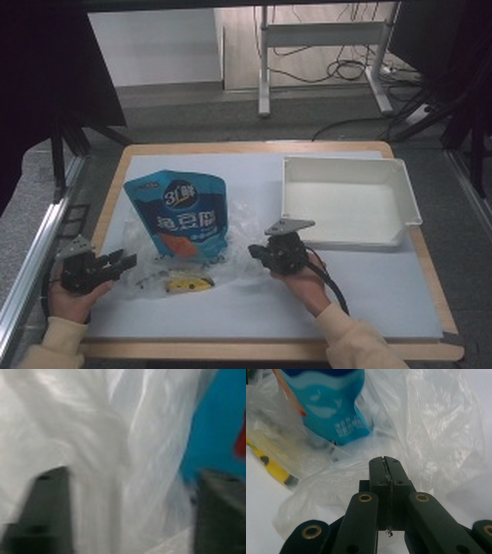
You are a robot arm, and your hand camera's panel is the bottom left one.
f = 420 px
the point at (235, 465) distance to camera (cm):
18.9
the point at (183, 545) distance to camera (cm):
16.5
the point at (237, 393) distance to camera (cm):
15.9
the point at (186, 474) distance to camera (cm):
19.1
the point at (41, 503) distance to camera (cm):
9.0
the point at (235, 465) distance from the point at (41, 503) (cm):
12.0
